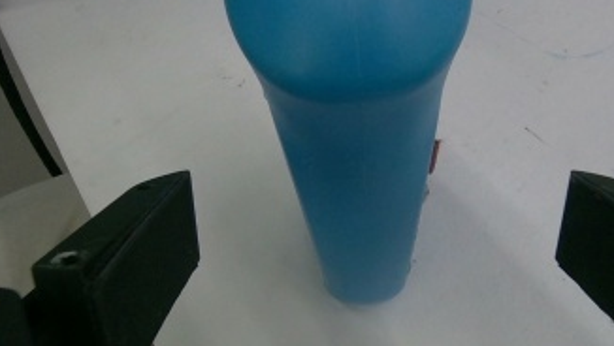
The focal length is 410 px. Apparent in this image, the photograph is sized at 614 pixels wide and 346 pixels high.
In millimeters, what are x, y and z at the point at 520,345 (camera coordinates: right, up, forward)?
(97, -78, 179)

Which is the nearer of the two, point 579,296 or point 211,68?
point 579,296

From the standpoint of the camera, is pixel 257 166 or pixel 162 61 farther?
pixel 162 61

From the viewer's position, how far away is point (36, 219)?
416 mm

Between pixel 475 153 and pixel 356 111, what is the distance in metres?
0.182

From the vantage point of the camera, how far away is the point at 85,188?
0.261 m

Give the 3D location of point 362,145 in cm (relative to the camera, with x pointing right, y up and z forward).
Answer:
(1.2, 0.6, 8.8)

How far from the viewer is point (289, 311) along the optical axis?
20.3 centimetres

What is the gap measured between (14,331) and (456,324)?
6.99 inches

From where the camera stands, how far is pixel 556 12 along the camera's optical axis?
0.288 m

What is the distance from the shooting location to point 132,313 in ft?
0.237

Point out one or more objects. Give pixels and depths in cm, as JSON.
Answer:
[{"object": "bottle", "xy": [355, 110], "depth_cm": 7.7}]

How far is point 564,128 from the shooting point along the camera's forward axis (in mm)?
235

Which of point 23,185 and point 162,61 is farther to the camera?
point 23,185

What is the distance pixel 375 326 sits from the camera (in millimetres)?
193

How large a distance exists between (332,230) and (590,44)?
0.260 m

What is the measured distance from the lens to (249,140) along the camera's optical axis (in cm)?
26.3

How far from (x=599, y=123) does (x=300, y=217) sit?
0.189 meters
